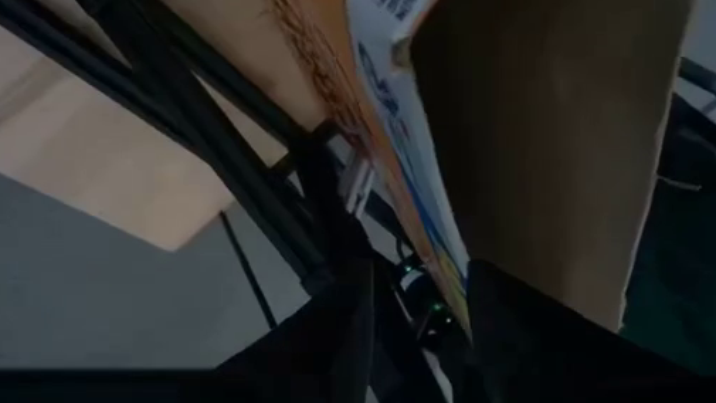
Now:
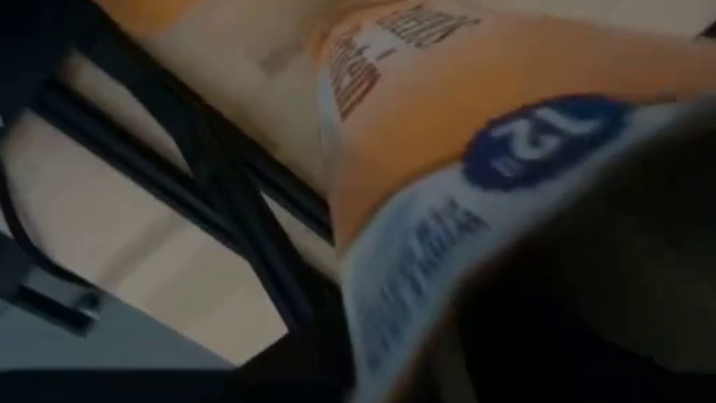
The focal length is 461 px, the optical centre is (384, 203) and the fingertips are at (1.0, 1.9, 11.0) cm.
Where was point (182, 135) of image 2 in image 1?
out of view
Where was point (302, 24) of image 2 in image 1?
out of view
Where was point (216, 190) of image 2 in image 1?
[105, 30]
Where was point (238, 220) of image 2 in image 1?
[156, 73]
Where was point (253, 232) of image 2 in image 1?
[175, 88]
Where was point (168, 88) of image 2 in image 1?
out of view
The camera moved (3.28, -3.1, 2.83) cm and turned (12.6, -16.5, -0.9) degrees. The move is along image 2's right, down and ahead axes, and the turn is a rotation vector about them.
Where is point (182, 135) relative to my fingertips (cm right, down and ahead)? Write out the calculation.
Same point in image 1: out of view, so can't triangulate
Depth by eye: about 30.2 cm
Right of the camera = (x - centre x) * depth / focal length = (182 - 384) * 30.2 / 461 = -13.2 cm
Down from the camera = (y - centre y) * depth / focal length = (135 - 203) * 30.2 / 461 = -4.5 cm
From the fingertips = (right, down, depth) - fingertips = (-13.2, -4.5, 30.2) - (1.0, 1.9, 11.0) = (-14.2, -6.4, 19.2) cm
Between the fingers? no
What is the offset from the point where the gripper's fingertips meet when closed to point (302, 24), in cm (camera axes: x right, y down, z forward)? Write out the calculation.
Same point in image 1: out of view, so can't triangulate
Depth by eye: about 31.5 cm
Right of the camera = (x - centre x) * depth / focal length = (302 - 384) * 31.5 / 461 = -5.6 cm
Down from the camera = (y - centre y) * depth / focal length = (24 - 203) * 31.5 / 461 = -12.2 cm
From the fingertips = (right, down, depth) - fingertips = (-5.6, -12.2, 31.5) - (1.0, 1.9, 11.0) = (-6.6, -14.1, 20.5) cm
Between the fingers? no
